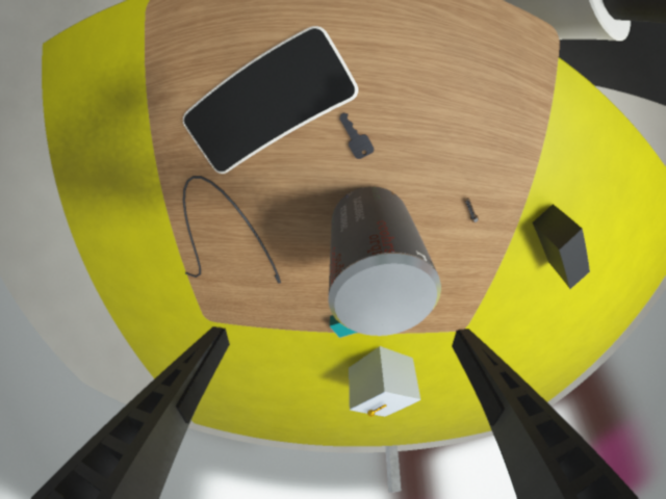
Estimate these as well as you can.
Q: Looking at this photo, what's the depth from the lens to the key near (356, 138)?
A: 20.3 centimeters
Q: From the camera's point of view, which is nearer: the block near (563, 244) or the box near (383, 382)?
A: the block
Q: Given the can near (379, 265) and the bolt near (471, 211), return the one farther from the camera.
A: the bolt
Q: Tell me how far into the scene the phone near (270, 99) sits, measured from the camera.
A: 18.0 centimeters
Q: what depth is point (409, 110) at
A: 19.0 centimeters
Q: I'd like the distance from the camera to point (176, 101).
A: 18.1 centimeters
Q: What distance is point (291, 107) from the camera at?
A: 18.4 centimeters
